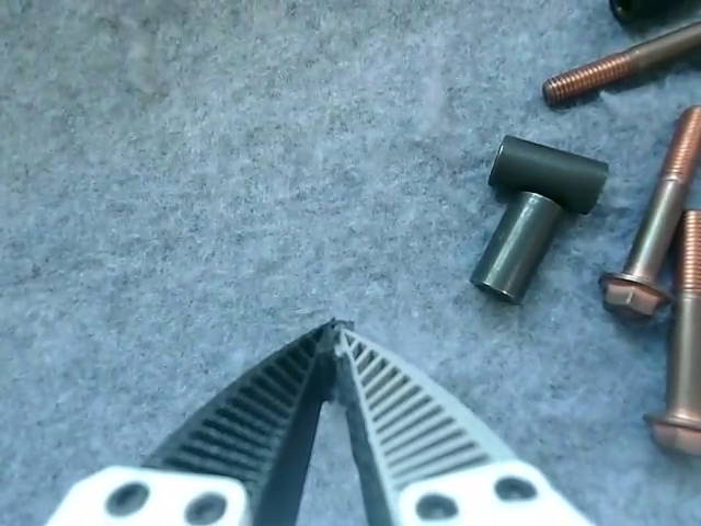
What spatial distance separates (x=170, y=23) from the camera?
8.69 inches

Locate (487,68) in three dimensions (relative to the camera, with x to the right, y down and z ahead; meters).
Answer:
(0.052, -0.074, 0.188)

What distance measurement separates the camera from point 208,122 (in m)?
0.207

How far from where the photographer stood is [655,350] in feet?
0.519

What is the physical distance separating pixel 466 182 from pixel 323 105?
0.065 metres

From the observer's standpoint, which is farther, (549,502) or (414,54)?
(414,54)

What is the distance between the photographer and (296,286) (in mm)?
185

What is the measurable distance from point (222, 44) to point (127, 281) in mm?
108

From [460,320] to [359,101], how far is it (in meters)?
0.094

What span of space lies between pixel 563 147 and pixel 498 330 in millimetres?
70

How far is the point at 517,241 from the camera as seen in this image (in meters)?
0.160

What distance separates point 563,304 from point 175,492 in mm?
136

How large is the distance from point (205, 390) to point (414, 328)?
0.081m

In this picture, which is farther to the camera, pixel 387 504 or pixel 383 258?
pixel 383 258

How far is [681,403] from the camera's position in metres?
0.145

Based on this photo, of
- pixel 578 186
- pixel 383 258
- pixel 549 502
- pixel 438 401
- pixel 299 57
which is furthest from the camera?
pixel 299 57

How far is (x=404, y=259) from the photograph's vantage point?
179mm

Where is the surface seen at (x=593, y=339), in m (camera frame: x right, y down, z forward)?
(0.079, 0.025, 0.162)

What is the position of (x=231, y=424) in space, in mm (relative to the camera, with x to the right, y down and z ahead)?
(-22, 30, 92)

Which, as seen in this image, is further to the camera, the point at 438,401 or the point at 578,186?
the point at 578,186

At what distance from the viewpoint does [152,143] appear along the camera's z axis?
0.689 ft

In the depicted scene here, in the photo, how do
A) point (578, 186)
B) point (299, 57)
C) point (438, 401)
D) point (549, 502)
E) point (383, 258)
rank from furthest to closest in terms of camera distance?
point (299, 57), point (383, 258), point (578, 186), point (438, 401), point (549, 502)

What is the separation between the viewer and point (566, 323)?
0.540ft
